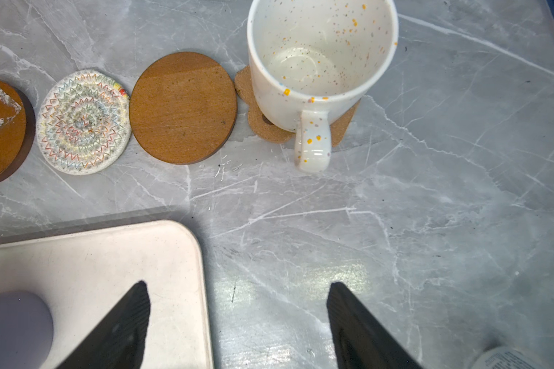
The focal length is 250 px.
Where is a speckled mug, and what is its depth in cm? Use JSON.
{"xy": [320, 39], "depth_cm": 22.0}
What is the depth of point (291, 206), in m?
0.232
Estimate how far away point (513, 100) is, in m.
0.228
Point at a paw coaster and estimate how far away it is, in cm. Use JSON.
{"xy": [256, 122], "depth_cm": 24.1}
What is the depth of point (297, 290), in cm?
22.0
